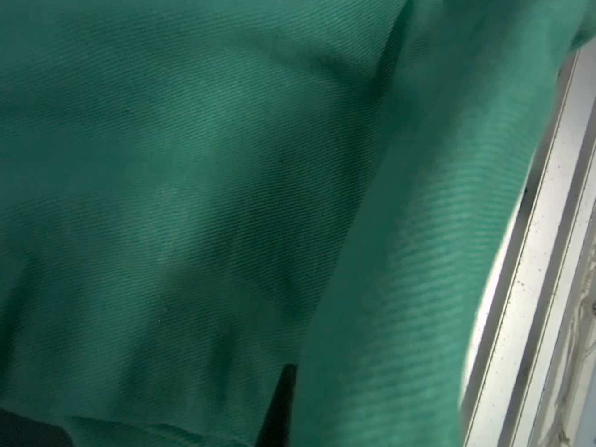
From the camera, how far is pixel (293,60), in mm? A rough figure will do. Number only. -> 114
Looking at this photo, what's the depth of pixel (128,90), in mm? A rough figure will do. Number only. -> 112
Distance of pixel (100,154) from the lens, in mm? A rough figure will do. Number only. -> 114
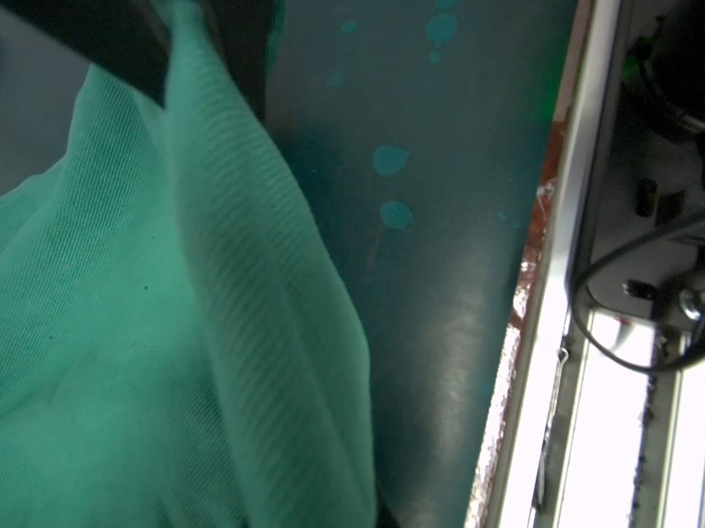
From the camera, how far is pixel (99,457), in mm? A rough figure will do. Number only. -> 115
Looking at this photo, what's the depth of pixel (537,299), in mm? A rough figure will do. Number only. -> 133
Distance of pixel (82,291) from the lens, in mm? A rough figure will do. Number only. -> 129
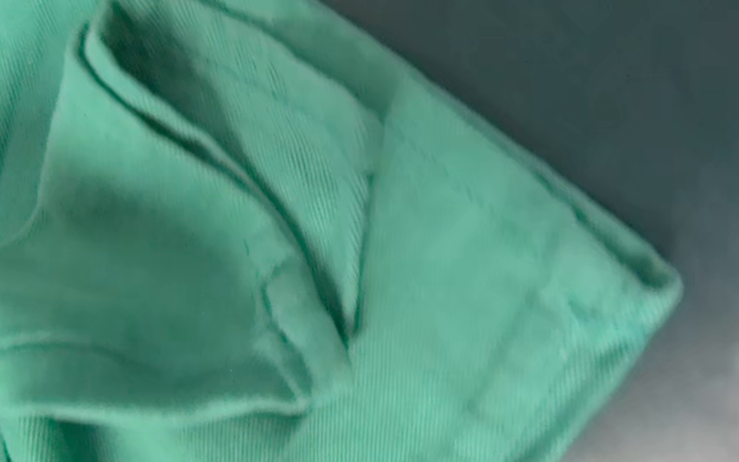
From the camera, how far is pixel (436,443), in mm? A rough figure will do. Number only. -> 162
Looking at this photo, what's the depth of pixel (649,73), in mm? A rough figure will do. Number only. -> 134
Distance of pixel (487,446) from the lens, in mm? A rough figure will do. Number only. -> 156
